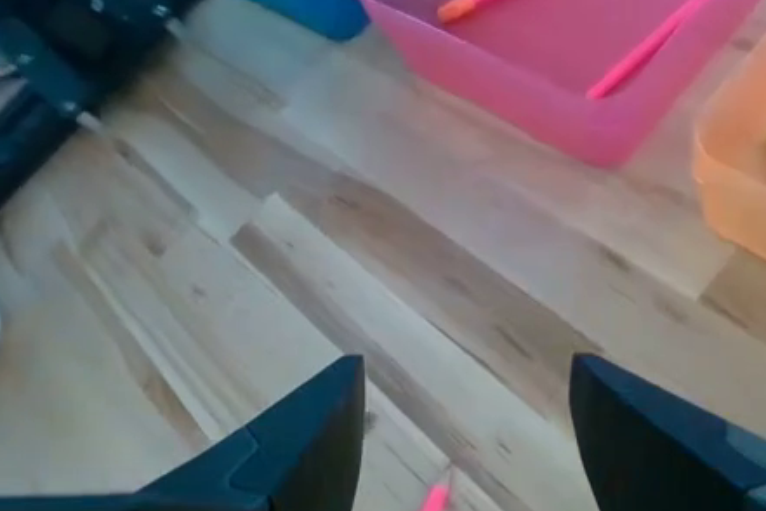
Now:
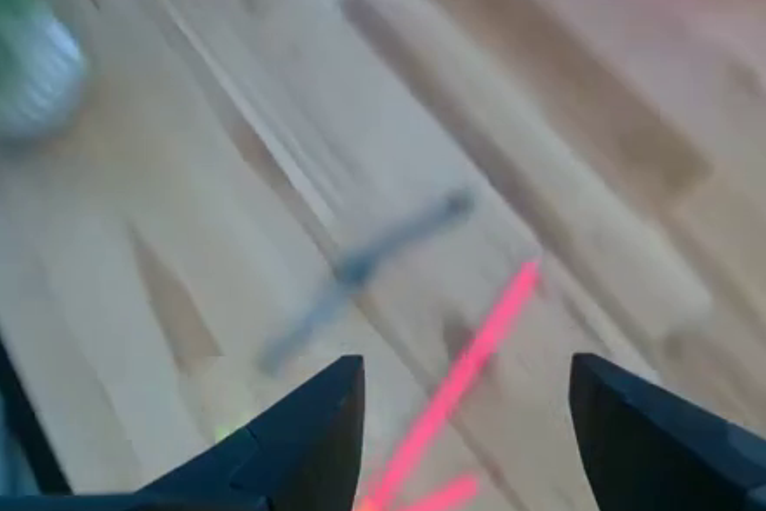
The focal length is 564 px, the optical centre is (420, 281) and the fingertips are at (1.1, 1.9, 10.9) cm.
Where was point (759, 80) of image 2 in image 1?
[627, 259]
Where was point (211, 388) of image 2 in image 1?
out of view
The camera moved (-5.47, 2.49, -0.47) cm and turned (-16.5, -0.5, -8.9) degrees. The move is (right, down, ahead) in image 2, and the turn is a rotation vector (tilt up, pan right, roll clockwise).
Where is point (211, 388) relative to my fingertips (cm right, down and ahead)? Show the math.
Match in image 1: out of view, so can't triangulate
Depth ≈ 33.1 cm
Right of the camera = (x − centre x) × depth ÷ focal length = (211 − 420) × 33.1 ÷ 564 = -12.3 cm
Down from the camera = (y − centre y) × depth ÷ focal length = (388 − 281) × 33.1 ÷ 564 = 6.3 cm
Offset = (right, down, depth) − fingertips = (-12.3, 6.3, 33.1) − (1.1, 1.9, 10.9) = (-13.4, 4.4, 22.2) cm
Between the fingers? no
